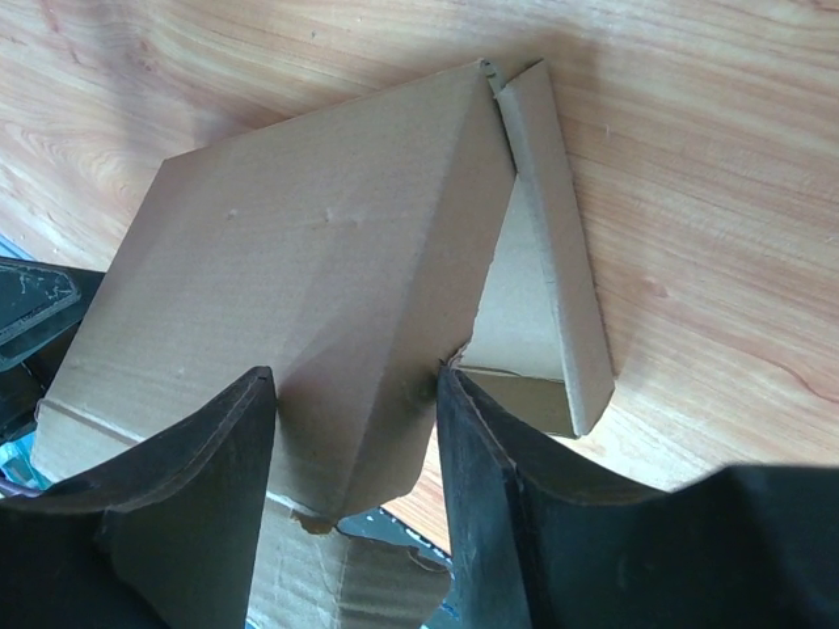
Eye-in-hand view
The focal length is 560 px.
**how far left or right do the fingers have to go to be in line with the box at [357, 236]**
7 mm right

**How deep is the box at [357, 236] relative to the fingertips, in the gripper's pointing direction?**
39 mm

